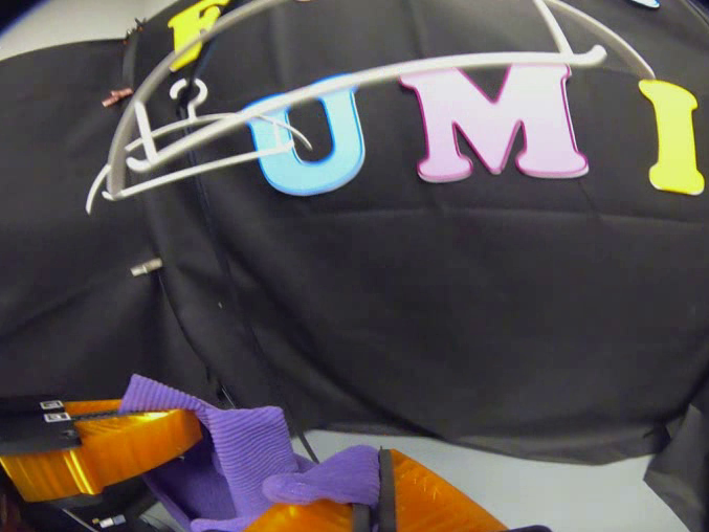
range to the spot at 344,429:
46in.
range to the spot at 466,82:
22in.
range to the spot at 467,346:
31in.
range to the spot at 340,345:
37in.
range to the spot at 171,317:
44in.
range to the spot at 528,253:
25in.
